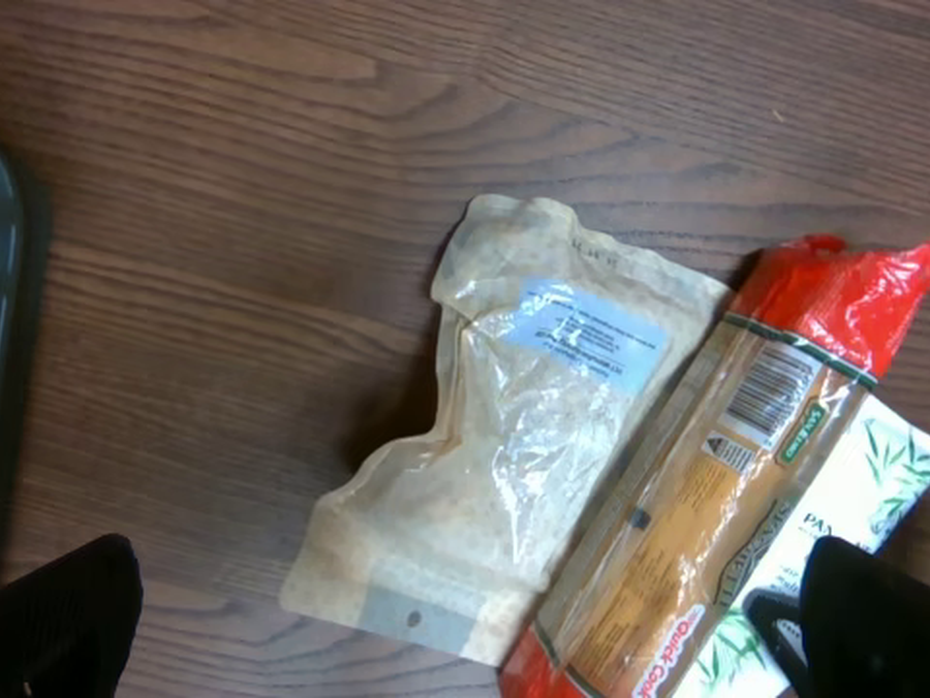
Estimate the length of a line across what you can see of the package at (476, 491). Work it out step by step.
Actual size ≈ 21.4 cm
Edge pixels: (402, 638), (605, 237)
Size in pixels = √((605 − 402)² + (638 − 237)²) = 449 px
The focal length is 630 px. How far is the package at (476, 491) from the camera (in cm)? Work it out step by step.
Depth = focal length × actual size ÷ size in pixels = 630 × 21.4 ÷ 449 = 30.0 cm
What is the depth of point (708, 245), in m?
0.32
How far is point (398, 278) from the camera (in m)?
0.32
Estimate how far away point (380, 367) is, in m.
0.32
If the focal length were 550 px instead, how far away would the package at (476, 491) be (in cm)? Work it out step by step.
Depth = focal length × actual size ÷ size in pixels = 550 × 21.4 ÷ 449 = 26.2 cm
